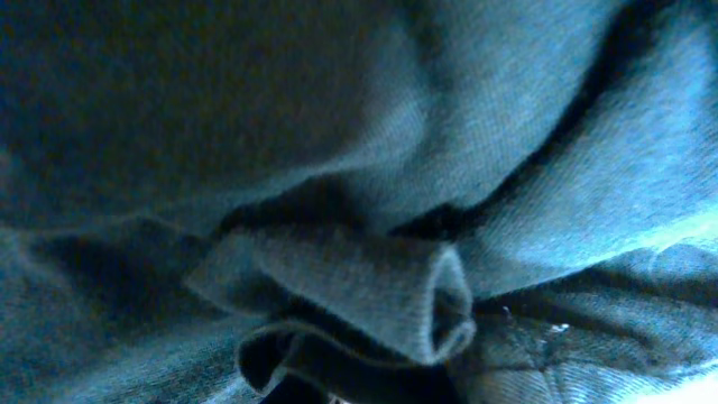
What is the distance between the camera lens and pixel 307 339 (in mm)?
75

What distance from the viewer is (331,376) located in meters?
0.07

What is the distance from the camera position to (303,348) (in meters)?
0.07
